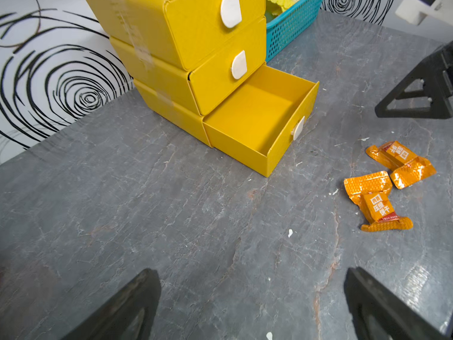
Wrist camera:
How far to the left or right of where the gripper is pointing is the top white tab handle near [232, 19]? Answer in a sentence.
The lateral move that lines the hand up with the top white tab handle near [232, 19] is 25 millimetres left.

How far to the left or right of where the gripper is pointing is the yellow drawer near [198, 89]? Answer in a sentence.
The lateral move that lines the hand up with the yellow drawer near [198, 89] is 76 millimetres left.

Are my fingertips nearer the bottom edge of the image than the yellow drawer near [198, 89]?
Yes.

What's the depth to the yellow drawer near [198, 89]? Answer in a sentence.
Seen from the camera, the yellow drawer near [198, 89] lies at a depth of 289 millimetres.

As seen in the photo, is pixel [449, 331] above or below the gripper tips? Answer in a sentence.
Pixel [449, 331] appears below the gripper tips in the photo.

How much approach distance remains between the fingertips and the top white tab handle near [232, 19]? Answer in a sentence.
The along-axis distance from the fingertips to the top white tab handle near [232, 19] works out to 263 millimetres.

